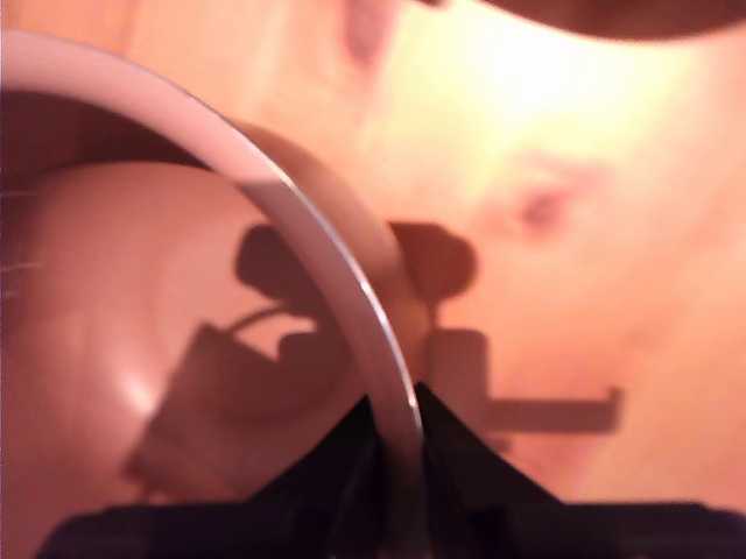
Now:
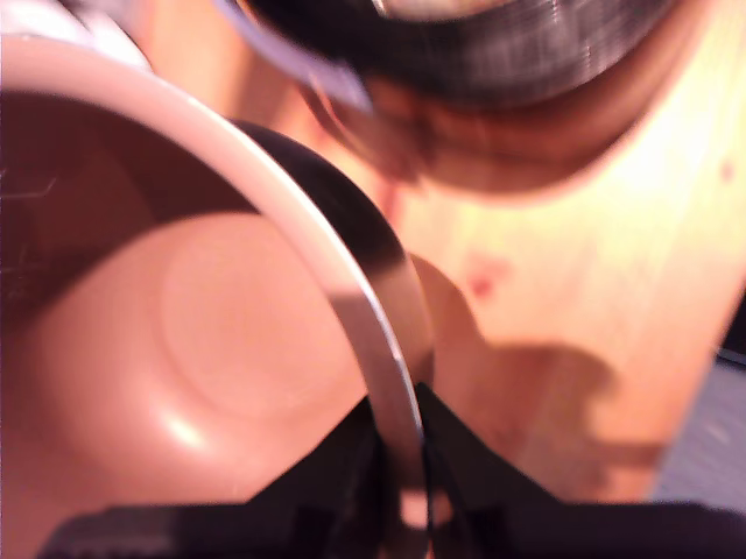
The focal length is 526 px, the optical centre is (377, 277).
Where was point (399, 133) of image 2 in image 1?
out of view
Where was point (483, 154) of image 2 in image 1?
out of view
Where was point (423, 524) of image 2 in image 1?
moved
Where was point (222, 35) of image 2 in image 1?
out of view
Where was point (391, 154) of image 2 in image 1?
out of view
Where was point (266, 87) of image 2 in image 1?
out of view
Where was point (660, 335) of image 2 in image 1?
out of view
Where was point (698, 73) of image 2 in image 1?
out of view
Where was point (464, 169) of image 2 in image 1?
out of view
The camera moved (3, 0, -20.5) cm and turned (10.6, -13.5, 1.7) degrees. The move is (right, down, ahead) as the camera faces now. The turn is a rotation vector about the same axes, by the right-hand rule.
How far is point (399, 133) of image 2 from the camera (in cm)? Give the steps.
In image 1: out of view, so can't triangulate
Estimated depth: about 41.0 cm
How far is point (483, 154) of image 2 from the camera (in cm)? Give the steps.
In image 1: out of view, so can't triangulate
Estimated depth: about 38.8 cm
